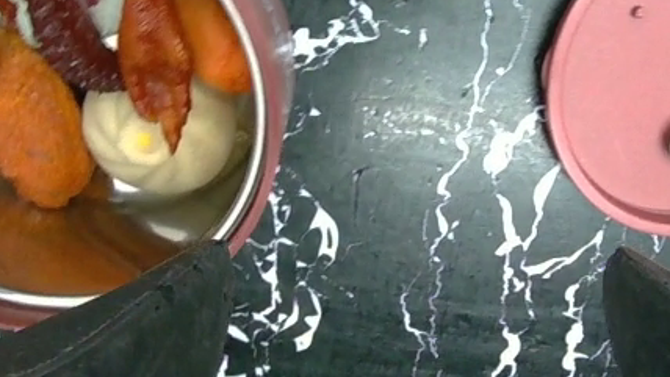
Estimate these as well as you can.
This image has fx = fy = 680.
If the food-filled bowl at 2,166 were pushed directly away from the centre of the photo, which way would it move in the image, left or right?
left
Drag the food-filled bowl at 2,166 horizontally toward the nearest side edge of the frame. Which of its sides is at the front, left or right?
left
